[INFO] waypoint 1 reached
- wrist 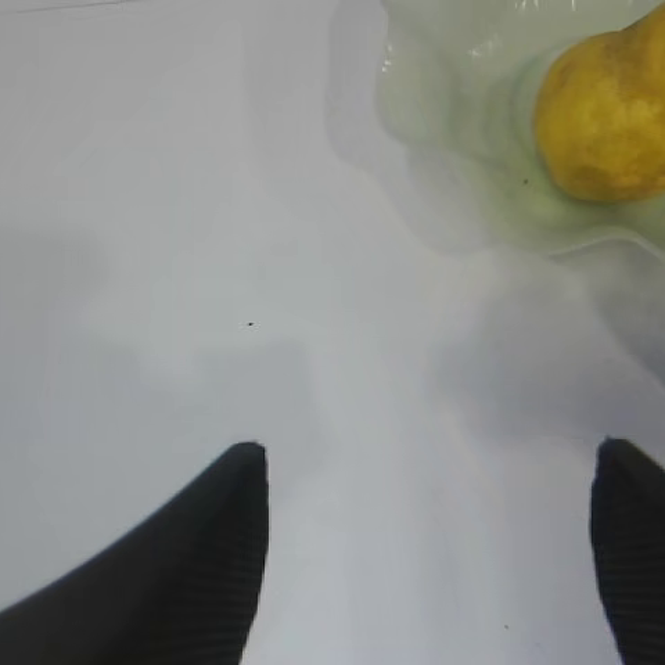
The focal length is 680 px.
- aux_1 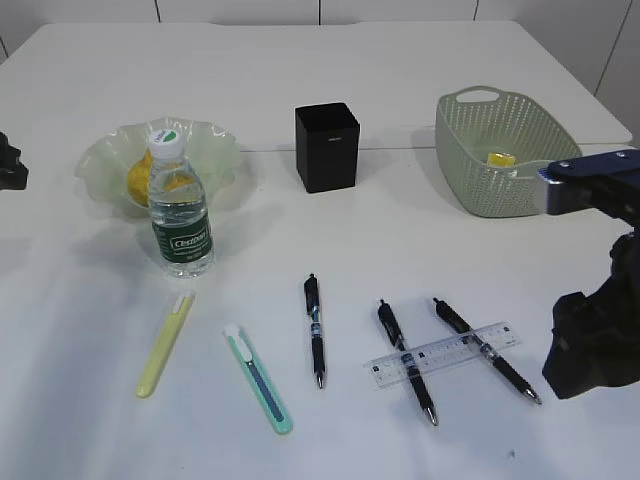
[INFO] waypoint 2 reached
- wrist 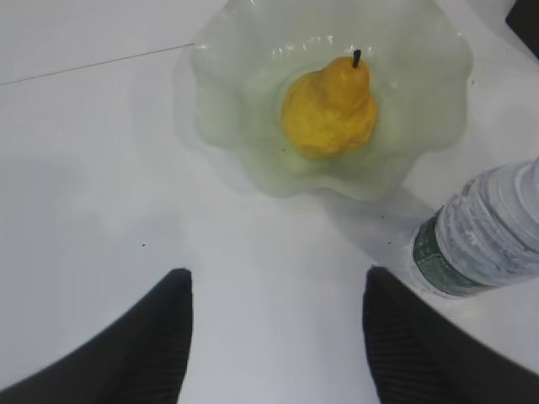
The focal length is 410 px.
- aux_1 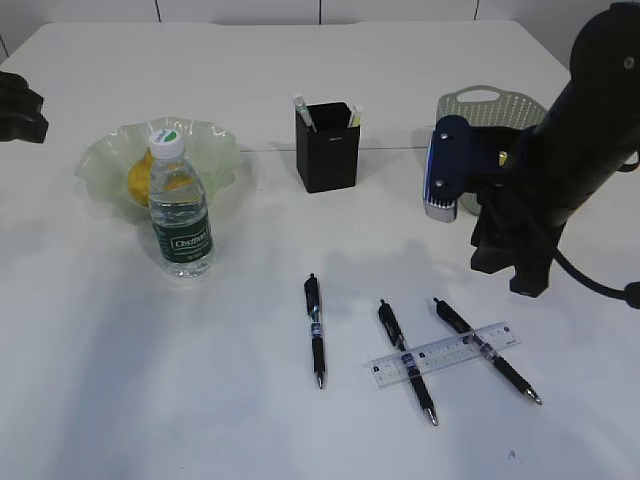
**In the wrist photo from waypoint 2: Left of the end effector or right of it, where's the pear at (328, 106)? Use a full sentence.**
The side of the gripper that the pear at (328, 106) is on is the right.

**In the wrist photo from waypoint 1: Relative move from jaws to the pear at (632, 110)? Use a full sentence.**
Using the gripper's own axes, the move from the fingertips to the pear at (632, 110) is 0.079 m to the right, 0.050 m up and 0.171 m forward.

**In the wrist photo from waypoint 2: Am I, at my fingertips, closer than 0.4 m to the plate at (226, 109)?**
Yes.

